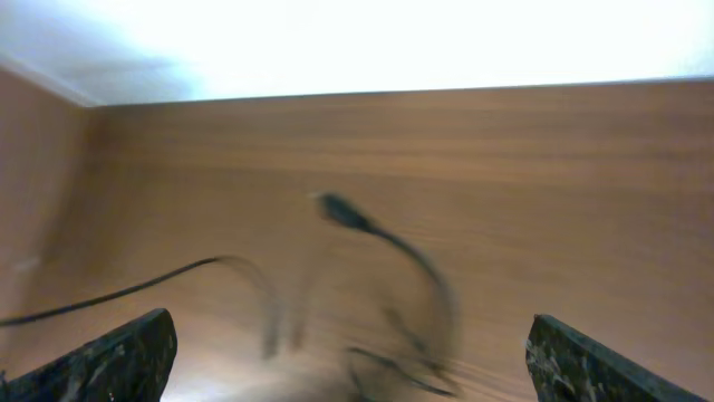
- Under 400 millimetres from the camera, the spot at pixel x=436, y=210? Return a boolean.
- False
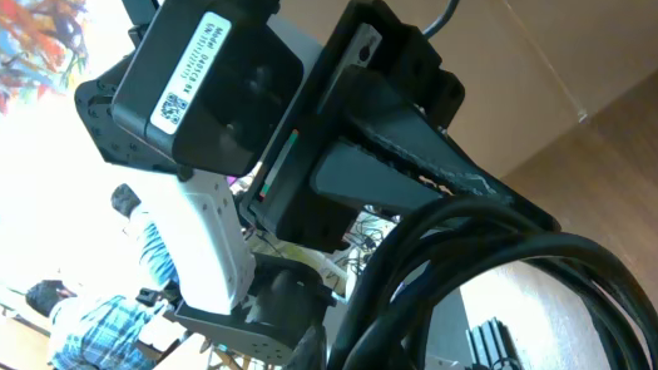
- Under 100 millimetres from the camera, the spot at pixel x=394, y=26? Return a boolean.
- False
